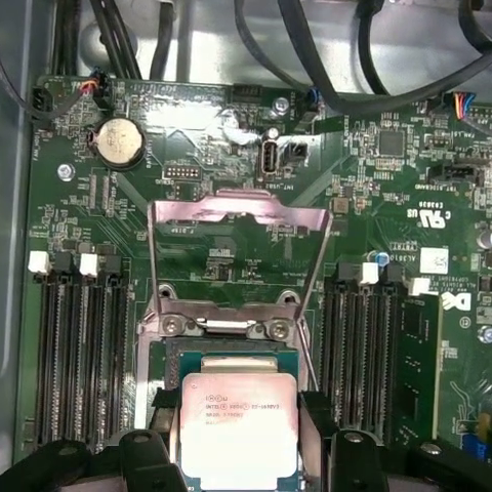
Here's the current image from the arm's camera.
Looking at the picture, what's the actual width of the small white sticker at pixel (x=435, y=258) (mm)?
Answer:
13 millimeters
